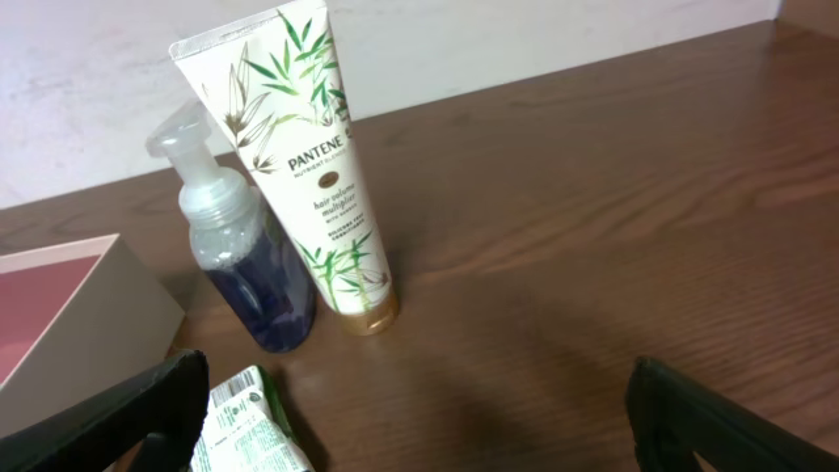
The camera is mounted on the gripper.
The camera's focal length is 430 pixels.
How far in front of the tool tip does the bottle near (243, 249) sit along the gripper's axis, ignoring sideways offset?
about 15.9 cm
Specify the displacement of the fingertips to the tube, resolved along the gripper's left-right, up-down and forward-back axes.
7.5 cm left, 6.0 cm up, 14.0 cm forward
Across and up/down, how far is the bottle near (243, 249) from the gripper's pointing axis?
10.6 cm left, 4.5 cm down
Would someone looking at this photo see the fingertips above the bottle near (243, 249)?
no
